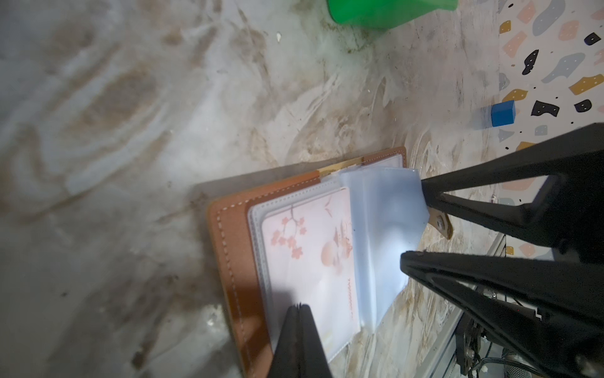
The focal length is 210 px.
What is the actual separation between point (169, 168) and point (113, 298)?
4.1 centimetres

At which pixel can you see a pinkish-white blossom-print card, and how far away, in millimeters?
(307,249), 103 millimeters

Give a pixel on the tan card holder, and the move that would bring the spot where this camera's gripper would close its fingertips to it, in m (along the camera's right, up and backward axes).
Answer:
(233,249), offset (-0.024, 0.033, 0.012)

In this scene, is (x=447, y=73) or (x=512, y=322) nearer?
(x=512, y=322)

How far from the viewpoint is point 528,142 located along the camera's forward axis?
492mm

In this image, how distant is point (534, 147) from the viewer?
4.11 inches

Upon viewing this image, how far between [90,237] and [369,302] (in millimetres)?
139

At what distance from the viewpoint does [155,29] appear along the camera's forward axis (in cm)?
7.1

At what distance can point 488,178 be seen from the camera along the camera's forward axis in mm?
112

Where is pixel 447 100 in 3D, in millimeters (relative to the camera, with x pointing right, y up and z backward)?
(176, 109, -251)

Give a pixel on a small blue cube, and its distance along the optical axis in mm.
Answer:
(503,112), 396 mm

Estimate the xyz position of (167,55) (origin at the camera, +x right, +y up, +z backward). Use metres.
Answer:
(-0.045, 0.046, -0.073)

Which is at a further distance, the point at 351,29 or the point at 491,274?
the point at 351,29

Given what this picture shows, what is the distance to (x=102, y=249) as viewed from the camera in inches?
2.51

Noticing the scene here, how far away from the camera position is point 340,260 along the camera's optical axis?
0.389 feet

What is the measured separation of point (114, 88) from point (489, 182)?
167 millimetres

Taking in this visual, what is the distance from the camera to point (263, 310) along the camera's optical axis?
0.297 feet

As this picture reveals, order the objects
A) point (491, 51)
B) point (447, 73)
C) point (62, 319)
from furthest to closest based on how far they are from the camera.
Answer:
1. point (491, 51)
2. point (447, 73)
3. point (62, 319)

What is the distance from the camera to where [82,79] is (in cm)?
6.1

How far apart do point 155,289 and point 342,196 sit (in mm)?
91
